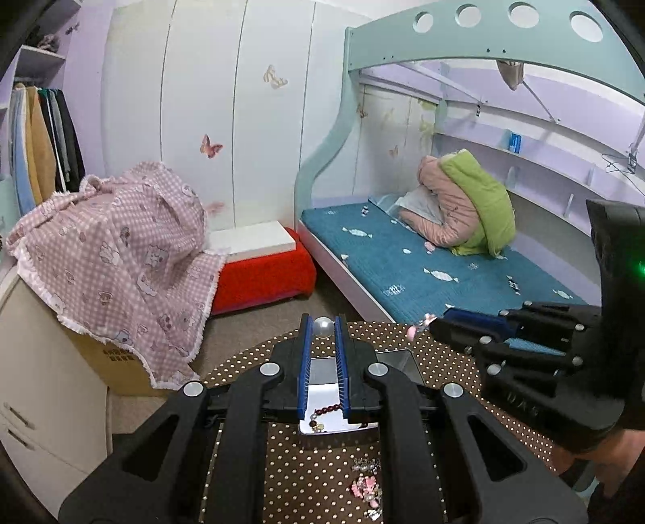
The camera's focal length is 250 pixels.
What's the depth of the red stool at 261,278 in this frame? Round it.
The red stool at 261,278 has a depth from the camera of 49 inches.

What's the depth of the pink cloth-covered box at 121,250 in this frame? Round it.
The pink cloth-covered box at 121,250 has a depth from the camera of 20 inches.

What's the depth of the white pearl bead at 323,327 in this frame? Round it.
The white pearl bead at 323,327 has a depth from the camera of 5 inches.

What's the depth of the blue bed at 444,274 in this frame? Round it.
The blue bed at 444,274 has a depth from the camera of 41 inches.

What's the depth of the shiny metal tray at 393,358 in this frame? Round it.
The shiny metal tray at 393,358 has a depth from the camera of 11 inches.

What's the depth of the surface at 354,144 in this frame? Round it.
The surface at 354,144 has a depth from the camera of 58 inches.

